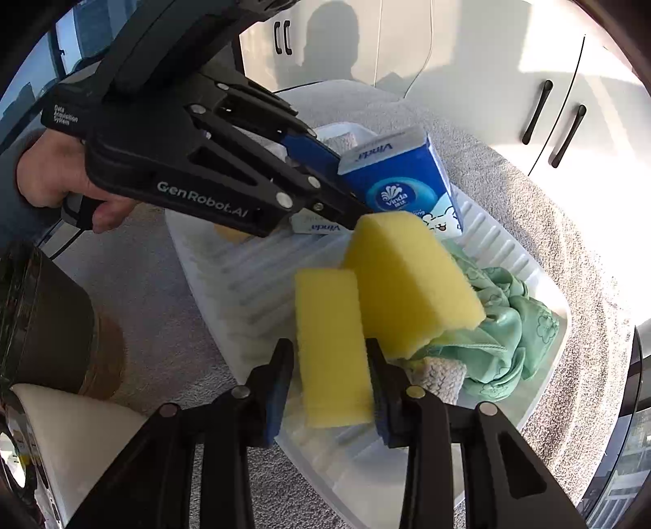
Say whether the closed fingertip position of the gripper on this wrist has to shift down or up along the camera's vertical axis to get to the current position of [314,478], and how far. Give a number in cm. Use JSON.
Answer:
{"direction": "down", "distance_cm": 4.6}

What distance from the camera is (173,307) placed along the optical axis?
15.1 centimetres

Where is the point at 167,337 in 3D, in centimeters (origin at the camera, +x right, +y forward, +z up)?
(-10.8, 14.1, -3.7)

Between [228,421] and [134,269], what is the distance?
17.9 centimetres

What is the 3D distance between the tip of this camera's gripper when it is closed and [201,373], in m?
0.079

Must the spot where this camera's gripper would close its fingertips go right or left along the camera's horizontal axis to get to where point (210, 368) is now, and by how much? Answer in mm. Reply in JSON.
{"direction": "left", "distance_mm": 71}

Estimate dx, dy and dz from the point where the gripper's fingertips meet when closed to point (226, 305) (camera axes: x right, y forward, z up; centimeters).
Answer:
(-6.0, 1.0, 2.3)

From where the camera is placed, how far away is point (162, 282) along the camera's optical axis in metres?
0.161

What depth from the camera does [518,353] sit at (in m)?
0.088

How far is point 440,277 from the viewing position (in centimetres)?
9.0

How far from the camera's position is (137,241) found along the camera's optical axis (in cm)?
18.1

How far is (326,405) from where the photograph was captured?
0.083 m

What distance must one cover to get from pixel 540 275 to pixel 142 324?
292 millimetres

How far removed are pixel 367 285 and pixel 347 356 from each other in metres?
0.033

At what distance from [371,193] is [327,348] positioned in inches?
3.26

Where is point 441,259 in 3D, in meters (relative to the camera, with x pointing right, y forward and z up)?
(0.047, 0.095, 0.009)

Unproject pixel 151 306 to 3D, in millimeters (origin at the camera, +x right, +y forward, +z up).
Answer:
(-130, 151, -18)

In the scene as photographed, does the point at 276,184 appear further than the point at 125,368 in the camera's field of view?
No

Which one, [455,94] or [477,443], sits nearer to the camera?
[477,443]

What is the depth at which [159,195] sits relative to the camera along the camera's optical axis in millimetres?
61

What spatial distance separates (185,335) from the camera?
0.142 m

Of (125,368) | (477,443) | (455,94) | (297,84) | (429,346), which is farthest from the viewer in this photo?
(297,84)

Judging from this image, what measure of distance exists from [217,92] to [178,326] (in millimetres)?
142

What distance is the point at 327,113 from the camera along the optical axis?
286mm

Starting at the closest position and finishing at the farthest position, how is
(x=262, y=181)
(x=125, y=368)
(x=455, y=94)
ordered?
(x=262, y=181) → (x=125, y=368) → (x=455, y=94)

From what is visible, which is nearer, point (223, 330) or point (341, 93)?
point (223, 330)

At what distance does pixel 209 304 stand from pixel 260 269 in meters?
0.051
